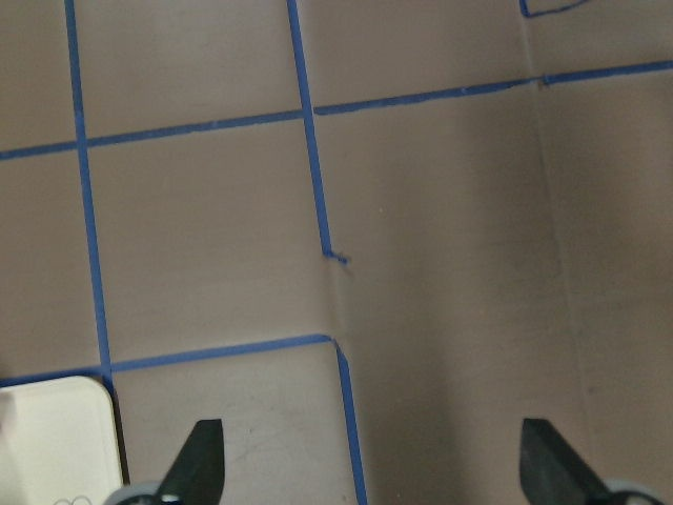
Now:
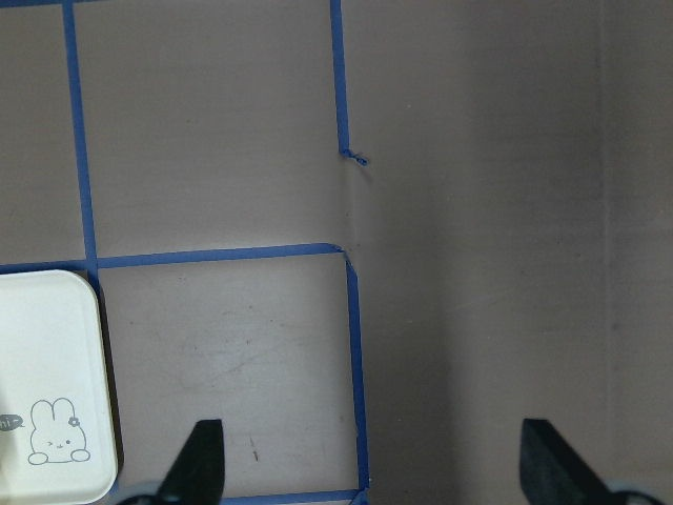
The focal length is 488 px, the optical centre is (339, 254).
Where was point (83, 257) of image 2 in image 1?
[98, 363]
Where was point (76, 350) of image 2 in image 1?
[93, 451]
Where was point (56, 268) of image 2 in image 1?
[73, 375]
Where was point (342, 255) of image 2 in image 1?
[332, 343]
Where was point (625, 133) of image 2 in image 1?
[574, 215]
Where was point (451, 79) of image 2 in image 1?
[415, 182]
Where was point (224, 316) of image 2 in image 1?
[228, 408]
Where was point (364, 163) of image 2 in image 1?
[345, 261]
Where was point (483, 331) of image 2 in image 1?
[468, 405]
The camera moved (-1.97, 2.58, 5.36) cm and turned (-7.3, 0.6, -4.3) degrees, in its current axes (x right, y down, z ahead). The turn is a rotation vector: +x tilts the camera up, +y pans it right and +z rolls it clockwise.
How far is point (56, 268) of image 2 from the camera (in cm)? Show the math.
Same point in image 1: (73, 375)
Lens distortion: small
With the camera's turn undone = (73, 375) rotated by (7.3, -0.6, 4.3) degrees = (66, 291)
Disparity in y = 291 - 268 = 23 px
Pixels from centre = 291 - 254 = 37 px
Depth = (focal length × move down - pixels from centre × move ahead) / disparity = (488 × 2.58 - 37 × 5.36) / 23 = (1259.04 - 198.32) / 23 = 1060.72 / 23 = 46.1 cm
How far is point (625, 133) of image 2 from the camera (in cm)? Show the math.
Same point in image 1: (574, 215)
Lens distortion: small
With the camera's turn undone = (574, 215) rotated by (7.3, -0.6, 4.3) degrees = (576, 170)
Disparity in x = 576 - 625 = -49 px
Pixels from centre = 576 - 339 = 237 px
Depth = (focal length × move right - pixels from centre × move ahead) / disparity = (488 × (-1.97) - 237 × 5.36) / (-49) = (-961.36 - 1270.32) / (-49) = -2231.68 / (-49) = 45.5 cm
